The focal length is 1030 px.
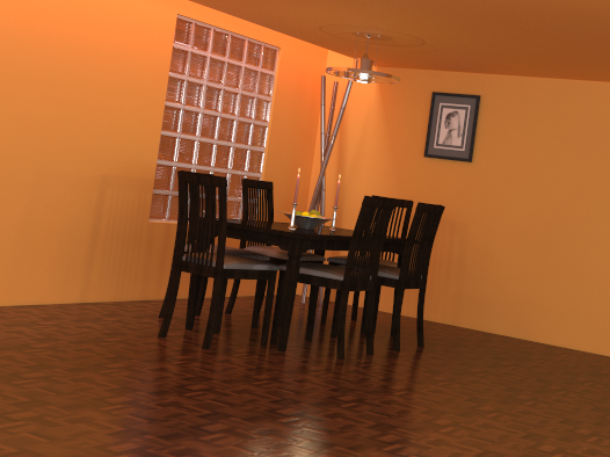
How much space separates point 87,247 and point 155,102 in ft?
3.10

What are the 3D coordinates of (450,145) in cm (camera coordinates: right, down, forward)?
(99, -57, 695)

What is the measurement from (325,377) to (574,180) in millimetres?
2740

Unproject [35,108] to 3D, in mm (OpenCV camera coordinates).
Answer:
(-1371, -616, 5368)

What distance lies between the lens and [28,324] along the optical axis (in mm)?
4943

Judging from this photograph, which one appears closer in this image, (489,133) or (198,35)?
(198,35)

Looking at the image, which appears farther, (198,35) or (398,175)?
(398,175)

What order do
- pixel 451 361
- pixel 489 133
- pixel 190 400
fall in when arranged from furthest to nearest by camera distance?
pixel 489 133 > pixel 451 361 > pixel 190 400

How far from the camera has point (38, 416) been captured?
10.8 feet

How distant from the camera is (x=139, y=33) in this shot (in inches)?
232

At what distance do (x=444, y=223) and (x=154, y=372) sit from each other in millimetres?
3256

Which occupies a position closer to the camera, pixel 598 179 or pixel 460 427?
pixel 460 427

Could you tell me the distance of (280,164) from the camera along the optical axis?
723 cm

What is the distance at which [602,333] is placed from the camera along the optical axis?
250 inches

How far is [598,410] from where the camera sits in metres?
4.50

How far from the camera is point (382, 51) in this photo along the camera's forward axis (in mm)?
6483

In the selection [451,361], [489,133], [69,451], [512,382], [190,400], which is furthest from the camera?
[489,133]

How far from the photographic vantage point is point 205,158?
6576 millimetres

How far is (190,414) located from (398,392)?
3.68ft

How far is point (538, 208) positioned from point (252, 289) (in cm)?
203

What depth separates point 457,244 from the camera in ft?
22.7

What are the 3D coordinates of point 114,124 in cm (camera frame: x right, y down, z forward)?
(-106, -58, 584)

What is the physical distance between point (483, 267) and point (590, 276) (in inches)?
29.2
